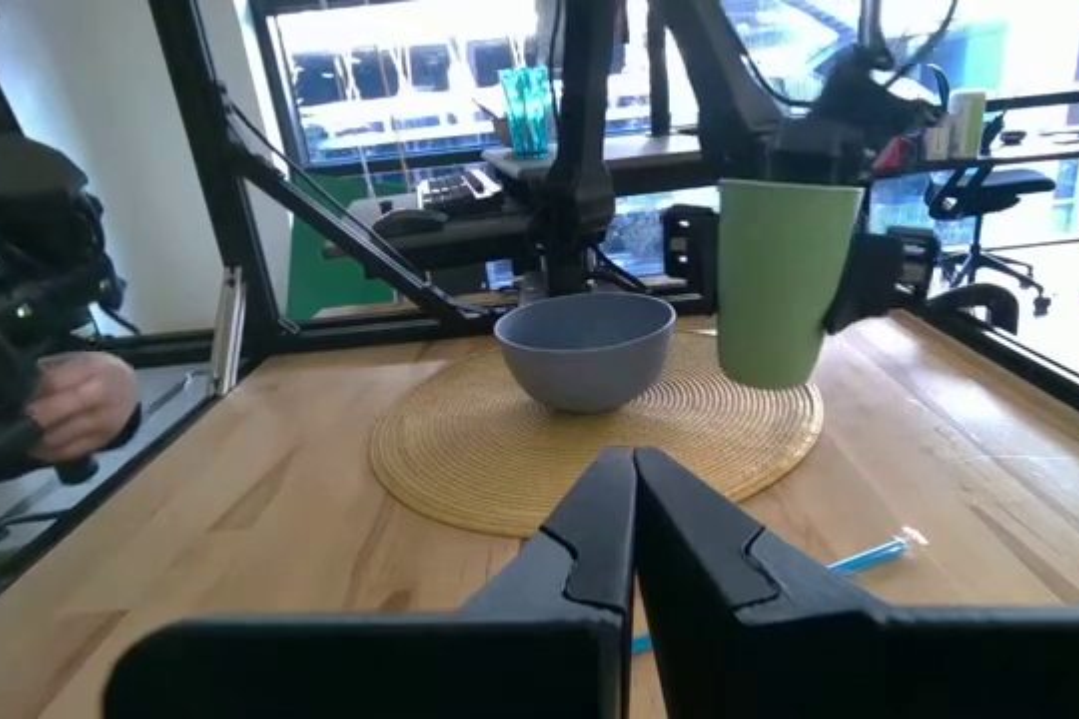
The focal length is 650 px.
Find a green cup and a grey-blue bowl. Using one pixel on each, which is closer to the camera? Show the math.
Green cup: at (786, 220), depth ≈ 36.5 cm
Grey-blue bowl: at (598, 376), depth ≈ 47.2 cm
Comparison: 36.5 < 47.2
Closer: green cup
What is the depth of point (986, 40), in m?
3.319
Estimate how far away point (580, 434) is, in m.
0.496
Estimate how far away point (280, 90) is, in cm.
321.6
